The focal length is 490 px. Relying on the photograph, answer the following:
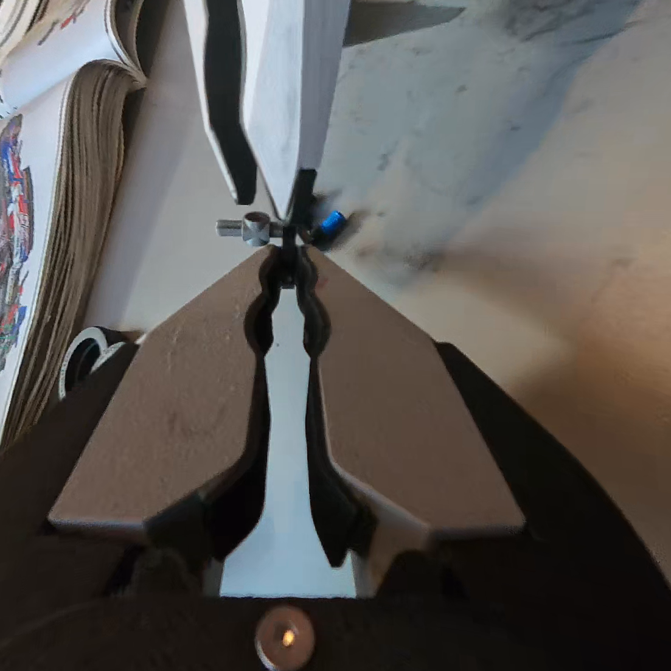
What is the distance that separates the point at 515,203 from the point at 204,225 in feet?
0.446

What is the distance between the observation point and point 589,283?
0.406 ft

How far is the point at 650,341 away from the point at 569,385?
0.062ft

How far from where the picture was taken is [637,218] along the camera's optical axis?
0.397ft

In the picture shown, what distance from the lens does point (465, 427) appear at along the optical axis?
0.268ft

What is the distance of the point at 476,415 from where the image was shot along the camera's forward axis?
84mm

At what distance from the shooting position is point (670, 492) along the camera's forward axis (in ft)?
0.355

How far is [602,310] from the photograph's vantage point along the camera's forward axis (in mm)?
121

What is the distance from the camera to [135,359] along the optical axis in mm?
89

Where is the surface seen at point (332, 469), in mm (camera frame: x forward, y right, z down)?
(74, -1, 19)

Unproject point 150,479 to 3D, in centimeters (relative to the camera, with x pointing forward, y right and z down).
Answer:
(7.0, -2.7, 2.0)

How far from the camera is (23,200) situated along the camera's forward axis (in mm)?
281

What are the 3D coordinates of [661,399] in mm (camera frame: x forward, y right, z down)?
(112, 68, 13)

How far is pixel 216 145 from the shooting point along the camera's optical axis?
0.447ft

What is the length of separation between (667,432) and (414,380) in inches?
2.33
